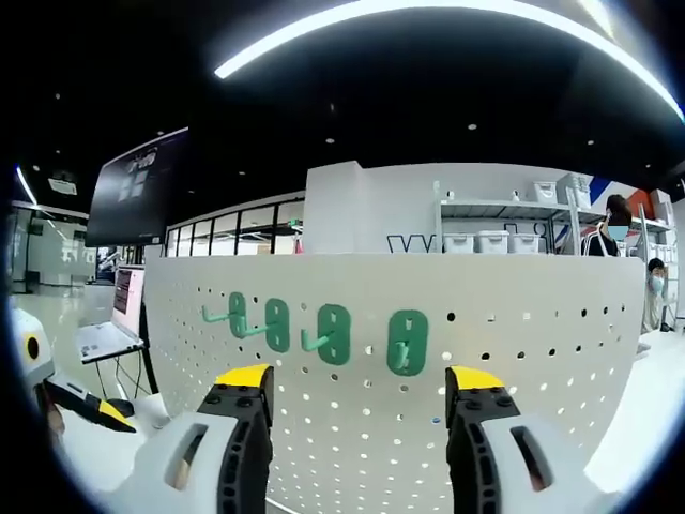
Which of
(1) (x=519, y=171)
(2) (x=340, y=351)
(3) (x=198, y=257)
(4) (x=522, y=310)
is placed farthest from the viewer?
(1) (x=519, y=171)

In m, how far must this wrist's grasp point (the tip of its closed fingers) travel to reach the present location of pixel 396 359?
0.020

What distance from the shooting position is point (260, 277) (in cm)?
18.0

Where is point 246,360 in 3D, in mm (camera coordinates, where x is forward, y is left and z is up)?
(184, 104, -93)

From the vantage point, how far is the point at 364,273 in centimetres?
14.9

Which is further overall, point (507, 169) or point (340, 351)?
point (507, 169)

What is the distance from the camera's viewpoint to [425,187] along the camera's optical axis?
2561mm

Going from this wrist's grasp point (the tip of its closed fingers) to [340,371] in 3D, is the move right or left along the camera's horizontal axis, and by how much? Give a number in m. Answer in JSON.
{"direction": "left", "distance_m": 0.022}

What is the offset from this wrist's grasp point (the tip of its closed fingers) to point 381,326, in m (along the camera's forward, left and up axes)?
(0.015, -0.006, 0.014)

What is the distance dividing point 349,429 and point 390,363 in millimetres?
72

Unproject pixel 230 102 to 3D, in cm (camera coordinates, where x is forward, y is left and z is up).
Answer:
(169.8, 133.8, 172.4)

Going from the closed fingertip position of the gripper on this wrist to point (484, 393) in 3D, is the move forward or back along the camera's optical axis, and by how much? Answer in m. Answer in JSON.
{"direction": "back", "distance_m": 0.055}

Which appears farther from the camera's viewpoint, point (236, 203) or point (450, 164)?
point (236, 203)

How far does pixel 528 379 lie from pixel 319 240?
2.775 metres

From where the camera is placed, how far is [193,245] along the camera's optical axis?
4.630 m

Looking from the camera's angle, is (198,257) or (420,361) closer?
(420,361)

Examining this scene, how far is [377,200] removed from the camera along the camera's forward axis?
2.764 metres

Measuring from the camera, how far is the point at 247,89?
62.51 inches

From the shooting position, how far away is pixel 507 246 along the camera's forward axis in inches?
68.79

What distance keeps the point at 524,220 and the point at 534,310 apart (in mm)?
2738

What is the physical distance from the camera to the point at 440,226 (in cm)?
190.7

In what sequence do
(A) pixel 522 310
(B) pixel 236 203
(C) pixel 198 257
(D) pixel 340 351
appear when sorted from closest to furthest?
(A) pixel 522 310, (D) pixel 340 351, (C) pixel 198 257, (B) pixel 236 203

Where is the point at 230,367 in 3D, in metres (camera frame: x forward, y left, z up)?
(0.193, 0.131, -0.110)

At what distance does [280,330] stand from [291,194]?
375.2cm

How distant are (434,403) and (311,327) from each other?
0.104 m

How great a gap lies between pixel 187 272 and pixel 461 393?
303mm

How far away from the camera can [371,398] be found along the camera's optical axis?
0.463 ft
